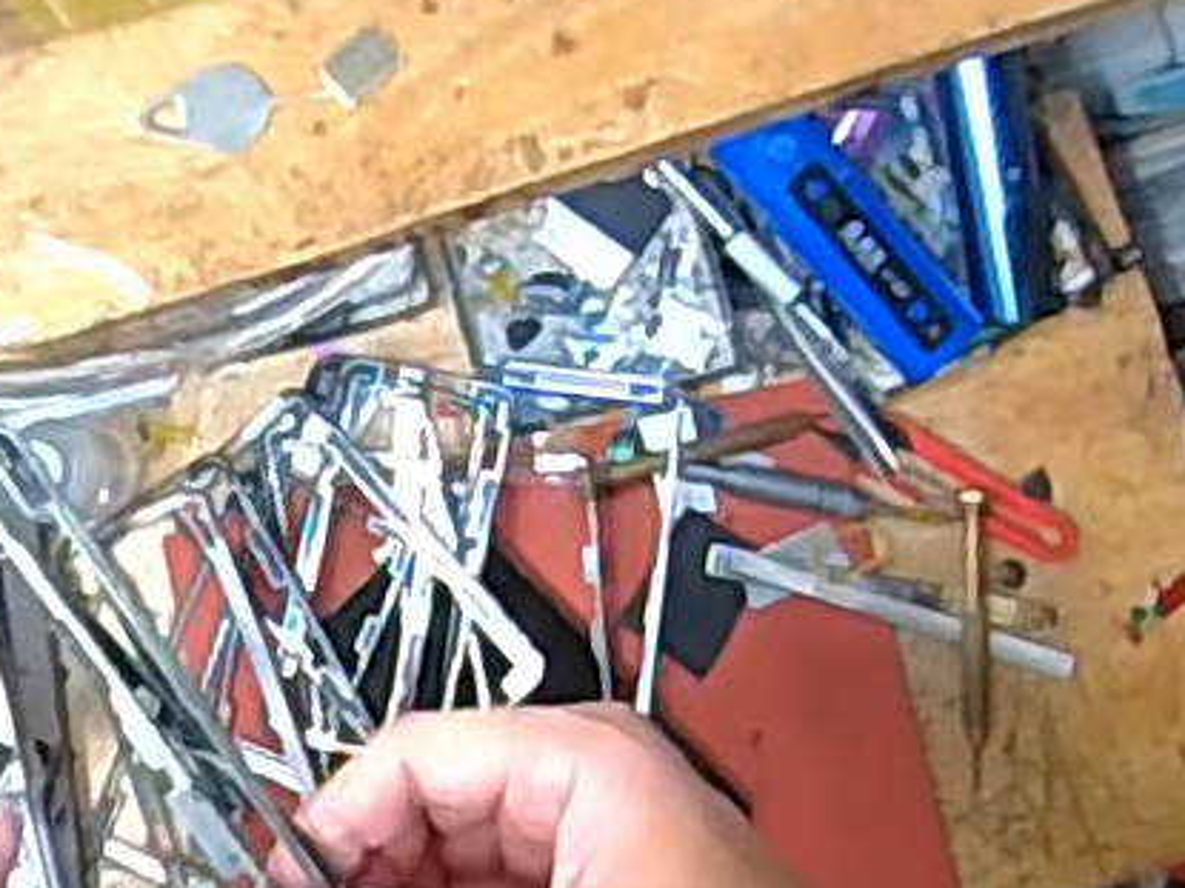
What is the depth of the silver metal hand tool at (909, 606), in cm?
68.8
